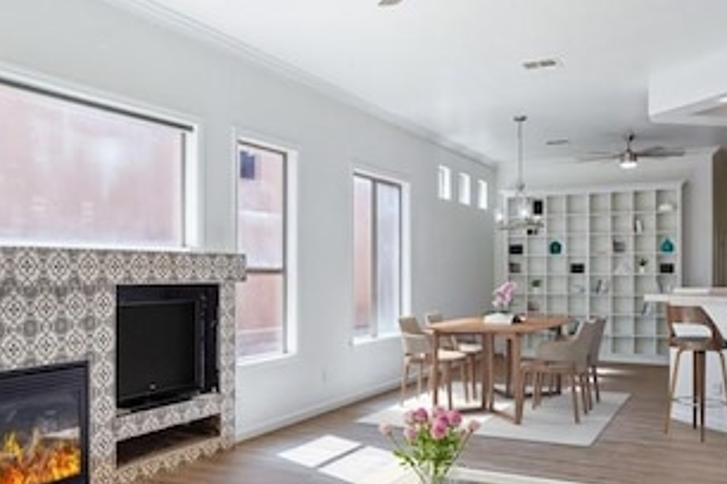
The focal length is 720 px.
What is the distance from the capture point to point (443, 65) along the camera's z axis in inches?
241

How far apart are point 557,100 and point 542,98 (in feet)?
0.64

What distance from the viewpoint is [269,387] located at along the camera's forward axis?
585 cm

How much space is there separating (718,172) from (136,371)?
943 cm

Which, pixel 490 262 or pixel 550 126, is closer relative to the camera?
pixel 550 126

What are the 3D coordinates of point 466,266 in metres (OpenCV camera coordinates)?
(1.46, 0.38, 10.60)

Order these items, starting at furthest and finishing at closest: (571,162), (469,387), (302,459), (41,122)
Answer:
(571,162), (469,387), (302,459), (41,122)

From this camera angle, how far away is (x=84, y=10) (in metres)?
4.25

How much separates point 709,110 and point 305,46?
363 cm

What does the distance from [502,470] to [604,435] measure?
4.97ft

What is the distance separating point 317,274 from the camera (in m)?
6.62

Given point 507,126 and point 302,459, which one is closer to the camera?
point 302,459

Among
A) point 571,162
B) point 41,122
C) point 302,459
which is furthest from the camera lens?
point 571,162

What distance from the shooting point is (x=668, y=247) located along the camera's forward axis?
10.7m

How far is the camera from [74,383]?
404cm

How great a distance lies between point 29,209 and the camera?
397cm

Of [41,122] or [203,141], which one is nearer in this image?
[41,122]

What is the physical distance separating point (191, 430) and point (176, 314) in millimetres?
887

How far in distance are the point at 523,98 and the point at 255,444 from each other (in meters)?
4.27

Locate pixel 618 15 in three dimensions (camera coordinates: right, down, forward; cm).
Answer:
(166, -149, 500)

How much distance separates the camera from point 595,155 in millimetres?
10668

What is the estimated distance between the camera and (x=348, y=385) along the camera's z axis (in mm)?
7128

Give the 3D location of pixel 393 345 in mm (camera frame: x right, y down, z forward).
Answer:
(313, 1177, 8159)
